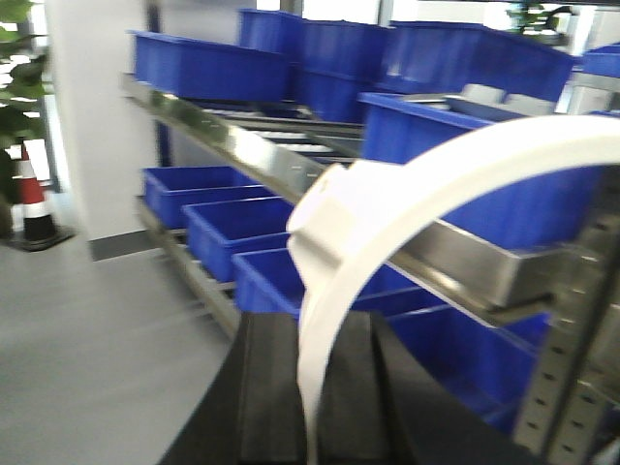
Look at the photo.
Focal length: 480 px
pixel (383, 290) depth value	4 ft
pixel (70, 310) observed depth	7 ft
nearer the camera, pixel (162, 309) or pixel (313, 290)	pixel (313, 290)
